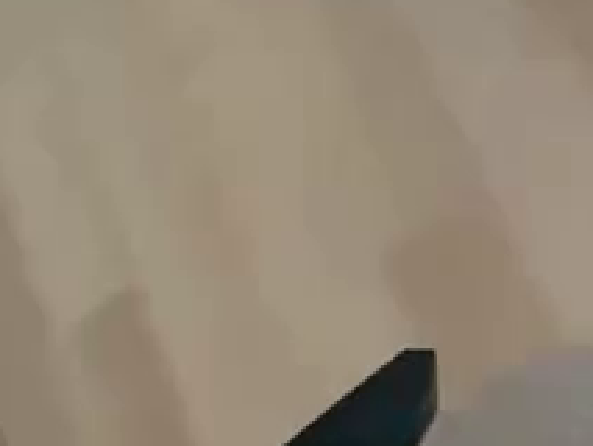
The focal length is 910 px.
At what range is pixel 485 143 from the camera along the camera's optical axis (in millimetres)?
302

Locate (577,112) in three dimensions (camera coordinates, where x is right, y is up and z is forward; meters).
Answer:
(0.092, 0.036, 0.286)

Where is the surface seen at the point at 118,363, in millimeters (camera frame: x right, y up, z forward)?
(-67, -55, 373)

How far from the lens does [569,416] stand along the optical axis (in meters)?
0.07

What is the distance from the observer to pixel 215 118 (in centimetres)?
36.9

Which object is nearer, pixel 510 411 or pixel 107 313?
pixel 510 411

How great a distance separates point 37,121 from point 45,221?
46mm

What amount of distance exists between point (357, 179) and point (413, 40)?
0.178 feet

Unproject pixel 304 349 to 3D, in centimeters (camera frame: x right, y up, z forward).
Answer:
(0.4, -4.5, 32.7)

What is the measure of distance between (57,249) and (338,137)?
0.14 m

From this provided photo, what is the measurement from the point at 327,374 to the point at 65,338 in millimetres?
125

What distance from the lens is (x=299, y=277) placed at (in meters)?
0.33

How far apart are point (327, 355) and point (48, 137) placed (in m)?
0.17

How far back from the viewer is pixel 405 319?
1.008 feet

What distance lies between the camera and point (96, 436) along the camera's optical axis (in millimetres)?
373

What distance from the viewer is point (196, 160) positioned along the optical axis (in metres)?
0.37

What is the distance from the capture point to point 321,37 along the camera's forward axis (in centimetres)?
34.8

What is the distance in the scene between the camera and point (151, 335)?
0.37m

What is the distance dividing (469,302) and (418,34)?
0.10 meters
